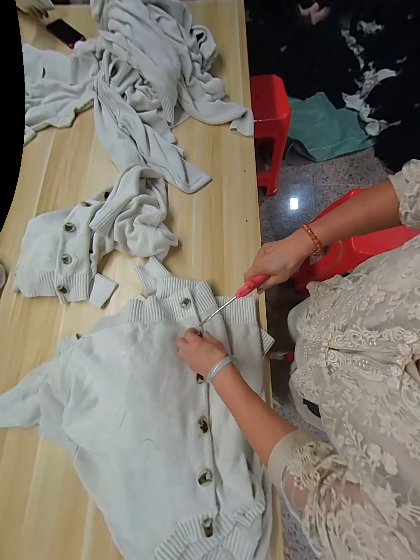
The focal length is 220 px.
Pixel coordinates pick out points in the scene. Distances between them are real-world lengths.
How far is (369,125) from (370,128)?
0.083ft

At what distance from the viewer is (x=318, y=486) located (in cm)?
25.6

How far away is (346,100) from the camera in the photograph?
1.693m

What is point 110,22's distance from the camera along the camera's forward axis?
0.652 meters

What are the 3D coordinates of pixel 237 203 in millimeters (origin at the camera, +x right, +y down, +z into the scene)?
(85, -236, 665)

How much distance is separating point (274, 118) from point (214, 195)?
706 millimetres

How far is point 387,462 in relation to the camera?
0.203 m

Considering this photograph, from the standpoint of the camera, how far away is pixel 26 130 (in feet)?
2.449

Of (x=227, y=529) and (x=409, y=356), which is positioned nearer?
(x=409, y=356)

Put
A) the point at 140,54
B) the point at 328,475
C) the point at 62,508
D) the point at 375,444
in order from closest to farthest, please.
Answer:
the point at 375,444
the point at 328,475
the point at 62,508
the point at 140,54

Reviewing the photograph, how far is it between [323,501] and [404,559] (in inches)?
3.66

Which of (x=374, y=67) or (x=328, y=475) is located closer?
(x=328, y=475)

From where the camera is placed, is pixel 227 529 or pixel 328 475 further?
pixel 227 529

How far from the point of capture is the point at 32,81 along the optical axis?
29.84 inches

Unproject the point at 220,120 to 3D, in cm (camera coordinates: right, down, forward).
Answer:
(3.8, -54.8, 74.3)

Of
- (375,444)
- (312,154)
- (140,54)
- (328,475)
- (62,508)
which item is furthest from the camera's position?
(312,154)

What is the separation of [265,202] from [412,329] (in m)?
1.400

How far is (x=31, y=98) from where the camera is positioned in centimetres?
74.6

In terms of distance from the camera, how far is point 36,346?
2.020 ft

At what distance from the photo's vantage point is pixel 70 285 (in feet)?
1.874

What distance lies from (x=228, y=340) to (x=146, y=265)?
0.302 meters

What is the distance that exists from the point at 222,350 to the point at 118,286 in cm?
35.1

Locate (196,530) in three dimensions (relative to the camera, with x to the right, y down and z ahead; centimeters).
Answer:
(-2.5, 45.7, 39.4)
